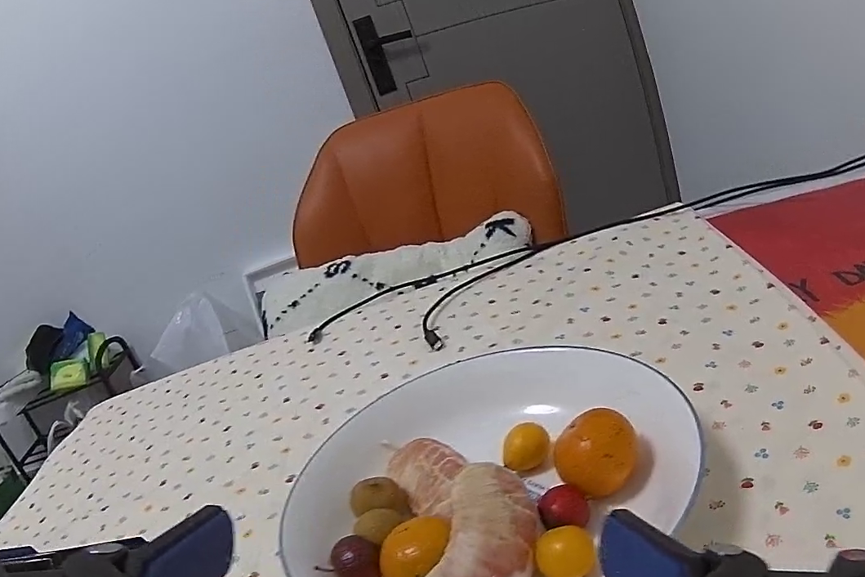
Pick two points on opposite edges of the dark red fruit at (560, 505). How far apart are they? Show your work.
Real size ~ 2.4 cm
Edges: (537, 507), (589, 504)
Apparent size = sqrt((589 - 537)**2 + (507 - 504)**2) = 52 px
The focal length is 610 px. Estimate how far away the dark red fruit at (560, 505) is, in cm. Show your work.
Depth = focal length * real size / apparent size = 610 * 2.4 / 52 = 28.2 cm
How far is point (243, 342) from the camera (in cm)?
178.1
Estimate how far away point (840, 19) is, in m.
0.687
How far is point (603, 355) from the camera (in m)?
0.329
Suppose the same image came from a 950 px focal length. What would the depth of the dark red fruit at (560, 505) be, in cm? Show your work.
Depth = focal length * real size / apparent size = 950 * 2.4 / 52 = 43.8 cm
